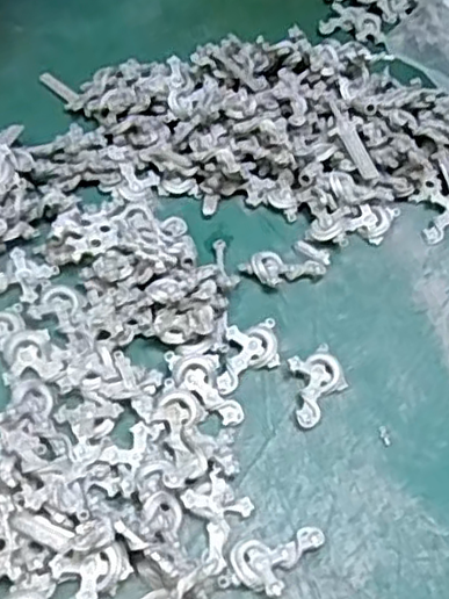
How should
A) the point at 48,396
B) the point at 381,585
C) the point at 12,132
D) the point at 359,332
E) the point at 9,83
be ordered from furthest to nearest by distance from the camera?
the point at 9,83 > the point at 12,132 > the point at 359,332 > the point at 48,396 > the point at 381,585

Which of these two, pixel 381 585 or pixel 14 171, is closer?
pixel 381 585

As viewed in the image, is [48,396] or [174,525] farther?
[48,396]

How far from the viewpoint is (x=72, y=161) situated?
50.5 centimetres

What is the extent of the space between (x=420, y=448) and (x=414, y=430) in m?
0.01

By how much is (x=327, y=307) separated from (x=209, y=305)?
0.08m

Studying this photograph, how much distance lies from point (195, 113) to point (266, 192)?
77 millimetres

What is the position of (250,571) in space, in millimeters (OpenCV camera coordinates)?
(11, 120, 350)

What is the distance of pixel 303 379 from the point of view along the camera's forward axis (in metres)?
0.43

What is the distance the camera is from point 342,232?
48.7 cm

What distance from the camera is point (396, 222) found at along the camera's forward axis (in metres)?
0.51

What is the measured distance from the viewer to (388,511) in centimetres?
38.1

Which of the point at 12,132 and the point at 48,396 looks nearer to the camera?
the point at 48,396

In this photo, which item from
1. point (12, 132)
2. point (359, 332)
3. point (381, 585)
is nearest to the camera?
point (381, 585)

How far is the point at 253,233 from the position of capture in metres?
0.50

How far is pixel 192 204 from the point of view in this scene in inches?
20.03

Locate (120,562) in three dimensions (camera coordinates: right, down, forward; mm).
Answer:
(-45, 114, 345)

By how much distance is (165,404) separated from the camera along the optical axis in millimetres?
404

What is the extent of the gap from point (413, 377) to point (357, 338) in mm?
39

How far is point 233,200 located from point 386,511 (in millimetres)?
226

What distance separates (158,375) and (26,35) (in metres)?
0.35

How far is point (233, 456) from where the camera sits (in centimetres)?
39.3

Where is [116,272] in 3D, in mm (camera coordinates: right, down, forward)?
(-62, -16, 447)
